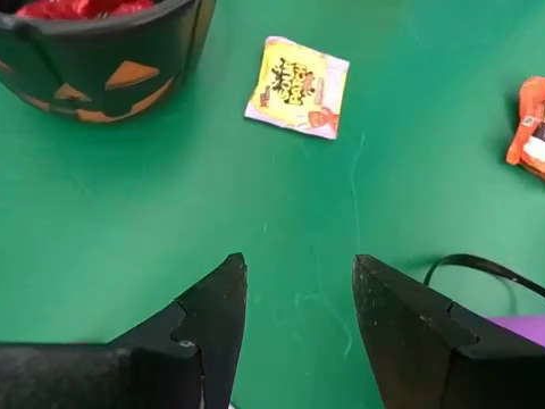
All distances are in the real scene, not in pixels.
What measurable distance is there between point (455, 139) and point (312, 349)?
24.4 centimetres

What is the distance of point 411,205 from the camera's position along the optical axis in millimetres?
334

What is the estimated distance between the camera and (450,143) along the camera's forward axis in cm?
36.3

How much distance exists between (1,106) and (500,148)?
17.46 inches

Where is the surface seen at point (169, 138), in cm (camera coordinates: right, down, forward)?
(-8.1, -5.2, 28.4)

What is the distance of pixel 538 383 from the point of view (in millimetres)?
42

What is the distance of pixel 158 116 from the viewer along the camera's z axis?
0.937 ft

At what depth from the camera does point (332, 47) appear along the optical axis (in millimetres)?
349

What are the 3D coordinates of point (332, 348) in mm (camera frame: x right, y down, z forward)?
(45, 111, 283)

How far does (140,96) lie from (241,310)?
0.177 metres

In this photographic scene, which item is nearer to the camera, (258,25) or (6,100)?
(6,100)

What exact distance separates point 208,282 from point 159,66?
16.1 centimetres

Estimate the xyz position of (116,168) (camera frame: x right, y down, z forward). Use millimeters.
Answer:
(-116, -27, 268)

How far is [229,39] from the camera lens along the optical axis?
319 millimetres

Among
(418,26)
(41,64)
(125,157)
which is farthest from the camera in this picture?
(418,26)

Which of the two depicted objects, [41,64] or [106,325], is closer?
[41,64]

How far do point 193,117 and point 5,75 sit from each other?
0.437 ft

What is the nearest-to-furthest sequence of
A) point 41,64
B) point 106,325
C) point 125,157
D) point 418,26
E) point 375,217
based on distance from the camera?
point 41,64 → point 106,325 → point 125,157 → point 375,217 → point 418,26

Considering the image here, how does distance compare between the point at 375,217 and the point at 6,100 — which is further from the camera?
the point at 375,217

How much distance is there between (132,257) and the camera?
25.7 centimetres

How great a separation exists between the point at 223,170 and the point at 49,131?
13.1 centimetres

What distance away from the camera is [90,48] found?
0.156m

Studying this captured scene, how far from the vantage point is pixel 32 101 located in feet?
0.722
